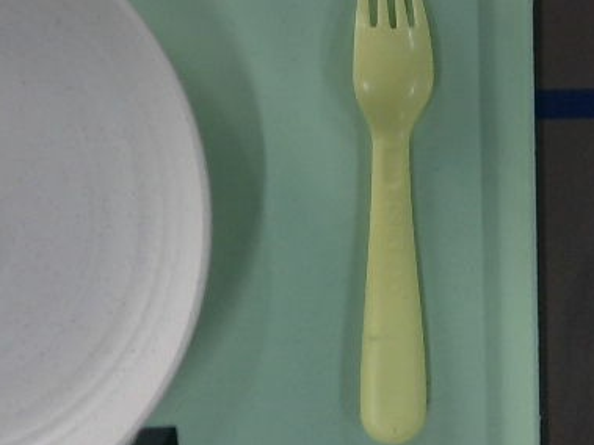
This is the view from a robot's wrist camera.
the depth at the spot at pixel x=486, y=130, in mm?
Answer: Roughly 229mm.
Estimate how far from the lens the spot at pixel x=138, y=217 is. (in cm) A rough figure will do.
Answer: Somewhere near 23cm.
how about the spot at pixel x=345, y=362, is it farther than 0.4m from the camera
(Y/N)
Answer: N.
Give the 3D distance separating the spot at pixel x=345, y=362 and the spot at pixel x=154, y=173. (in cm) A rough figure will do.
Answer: My estimate is 9cm.
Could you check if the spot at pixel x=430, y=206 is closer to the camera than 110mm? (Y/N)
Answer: N.
